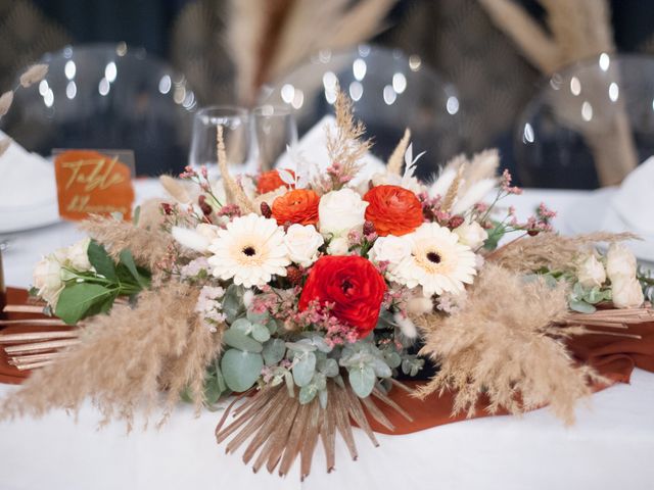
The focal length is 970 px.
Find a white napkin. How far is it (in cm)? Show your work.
Pixel: (320, 152)
Edges: (296, 145), (384, 166)
Size in the image = sqrt((384 - 296)^2 + (166 - 145)^2) = 90 px
Actual size: about 15.4 cm
Distance = focal length * actual size / size in the image = 970 * 15.4 / 90 = 166.0 cm
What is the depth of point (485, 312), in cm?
107.5
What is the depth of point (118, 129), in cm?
219.7
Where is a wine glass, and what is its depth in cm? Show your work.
Pixel: (209, 137)
Edges: (198, 167), (236, 107)
Size in the image = sqrt((236 - 198)^2 + (167 - 107)^2) = 71 px
Actual size: about 11.0 cm
Distance = focal length * actual size / size in the image = 970 * 11.0 / 71 = 150.3 cm
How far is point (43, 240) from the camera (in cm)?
160.3
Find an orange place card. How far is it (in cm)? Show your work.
Pixel: (93, 183)
Edges: (56, 179), (133, 188)
Size in the image = sqrt((133 - 56)^2 + (188 - 179)^2) = 78 px
Actual size: about 11.8 cm
Distance = focal length * actual size / size in the image = 970 * 11.8 / 78 = 146.7 cm
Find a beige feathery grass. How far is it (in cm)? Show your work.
Pixel: (506, 348)
Edges: (414, 320), (598, 379)
Size in the image = sqrt((598 - 414)^2 + (379 - 320)^2) = 193 px
Actual size: about 21.1 cm
Distance = focal length * actual size / size in the image = 970 * 21.1 / 193 = 106.0 cm
